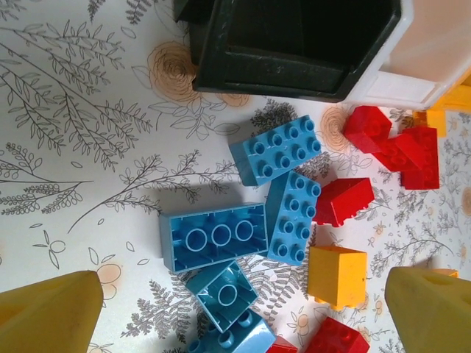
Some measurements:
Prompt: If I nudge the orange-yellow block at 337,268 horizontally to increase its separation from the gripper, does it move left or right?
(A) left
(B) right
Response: B

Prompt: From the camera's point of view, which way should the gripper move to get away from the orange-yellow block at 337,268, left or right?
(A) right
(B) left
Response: B

